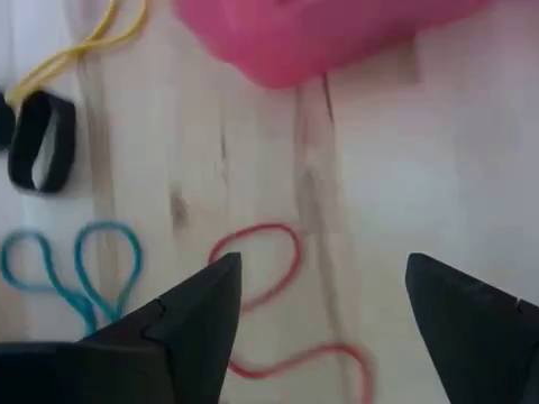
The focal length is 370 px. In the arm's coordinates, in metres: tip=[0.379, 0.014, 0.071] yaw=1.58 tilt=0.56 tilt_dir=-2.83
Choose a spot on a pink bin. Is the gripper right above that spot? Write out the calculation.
Pink bin: at (285, 39)
Where the gripper would land: (339, 269)
Offset right in the image ≈ -0.013 m
Offset up in the image ≈ 0.082 m
Image right, in the arm's axes = (cos(yaw), sin(yaw)) = (cos(1.58), sin(1.58)) = (-0.009, 1.000)
Image up, in the arm's axes = (-sin(yaw), cos(yaw)) = (-1.000, -0.009)
Move = offset right * image right + offset up * image up = -0.013 * (-0.009, 1.000) + 0.082 * (-1.000, -0.009) = (-0.082, -0.014) m
New position = tip + move = (0.379, 0.014) + (-0.082, -0.014) = (0.297, 0.000) m
Distance to move = sqrt((-0.082)^2 + (-0.014)^2) = 0.083 m
Lined up (within 0.02 m)? 0.083 >= 0.02, so no
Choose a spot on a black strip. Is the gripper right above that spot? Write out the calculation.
Black strip: at (44, 107)
Where the gripper would land: (339, 269)
Offset right in the image ≈ -0.153 m
Offset up in the image ≈ 0.086 m
Image right, in the arm's axes = (cos(yaw), sin(yaw)) = (cos(1.58), sin(1.58)) = (-0.009, 1.000)
Image up, in the arm's axes = (-sin(yaw), cos(yaw)) = (-1.000, -0.009)
Move = offset right * image right + offset up * image up = -0.153 * (-0.009, 1.000) + 0.086 * (-1.000, -0.009) = (-0.085, -0.154) m
New position = tip + move = (0.379, 0.014) + (-0.085, -0.154) = (0.294, -0.140) m
Distance to move = sqrt((-0.085)^2 + (-0.154)^2) = 0.176 m
Lined up (within 0.02 m)? 0.176 >= 0.02, so no
